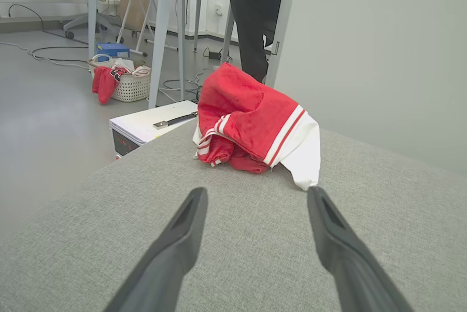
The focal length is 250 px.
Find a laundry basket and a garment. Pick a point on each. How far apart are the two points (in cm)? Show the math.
Laundry basket: pixel (133, 87), depth ≈ 123.9 cm
Garment: pixel (257, 130), depth ≈ 29.6 cm
Difference across the image ≈ 69.1 cm
Depth difference = 123.9 − 29.6 = 94.3 cm
Total distance = √(difference across the image² + depth difference²) = √(69.1² + 94.3²) = 116.9 cm
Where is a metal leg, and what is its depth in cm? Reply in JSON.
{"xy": [197, 19], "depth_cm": 231.8}
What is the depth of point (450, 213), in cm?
31.3
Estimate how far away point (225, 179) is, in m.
0.309
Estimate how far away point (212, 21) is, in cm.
262.9
